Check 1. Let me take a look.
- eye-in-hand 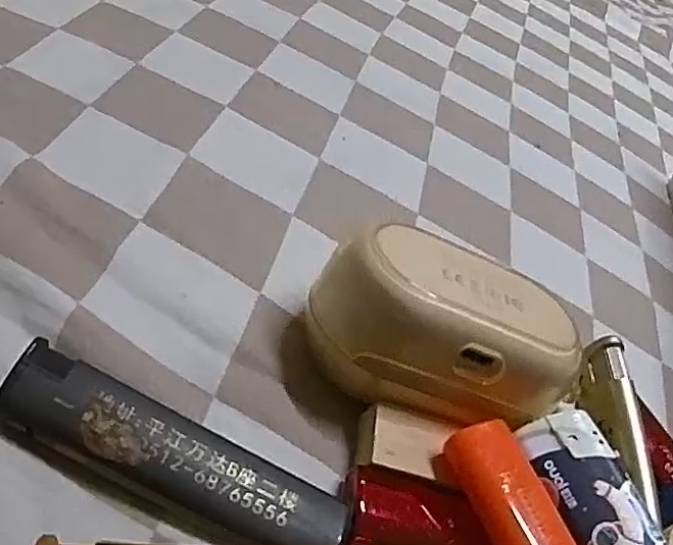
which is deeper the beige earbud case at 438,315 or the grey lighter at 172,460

the beige earbud case

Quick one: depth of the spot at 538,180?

11.4 inches

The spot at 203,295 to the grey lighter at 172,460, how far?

2.1 inches

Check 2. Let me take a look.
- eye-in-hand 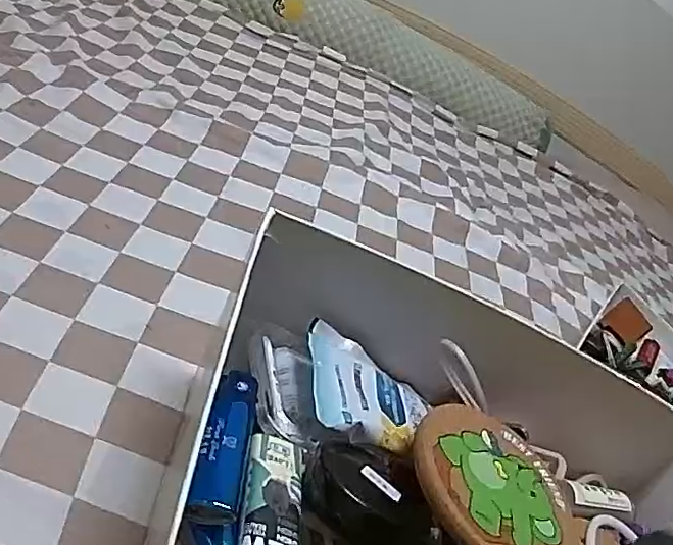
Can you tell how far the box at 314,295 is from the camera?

12.0 inches

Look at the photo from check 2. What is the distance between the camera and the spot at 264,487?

8.6 inches

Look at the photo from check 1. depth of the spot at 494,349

5.7 inches

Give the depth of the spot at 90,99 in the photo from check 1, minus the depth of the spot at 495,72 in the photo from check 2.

-37.3 inches

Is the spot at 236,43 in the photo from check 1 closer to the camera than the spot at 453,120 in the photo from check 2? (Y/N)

Y

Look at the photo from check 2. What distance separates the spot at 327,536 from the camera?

8.6 inches

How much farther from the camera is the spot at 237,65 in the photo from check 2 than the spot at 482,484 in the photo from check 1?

24.8 inches

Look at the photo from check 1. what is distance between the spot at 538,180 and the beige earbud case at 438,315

6.9 inches

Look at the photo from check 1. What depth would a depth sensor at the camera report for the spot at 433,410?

6.0 inches

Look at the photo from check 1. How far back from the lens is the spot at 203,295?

6.3 inches

